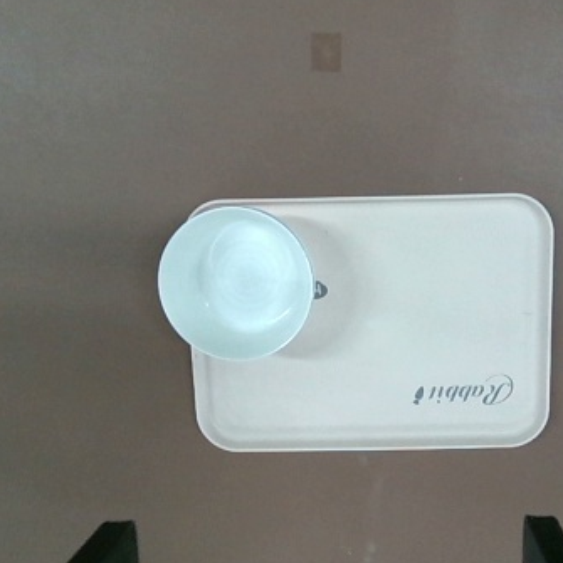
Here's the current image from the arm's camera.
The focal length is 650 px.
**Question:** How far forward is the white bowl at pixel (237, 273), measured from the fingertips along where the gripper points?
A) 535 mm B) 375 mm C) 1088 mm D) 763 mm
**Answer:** B) 375 mm

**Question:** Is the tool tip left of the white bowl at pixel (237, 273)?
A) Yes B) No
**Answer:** B) No

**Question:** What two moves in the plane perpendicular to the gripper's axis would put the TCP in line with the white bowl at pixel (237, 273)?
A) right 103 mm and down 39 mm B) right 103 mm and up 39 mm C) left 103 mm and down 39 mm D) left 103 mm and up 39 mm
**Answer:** D) left 103 mm and up 39 mm

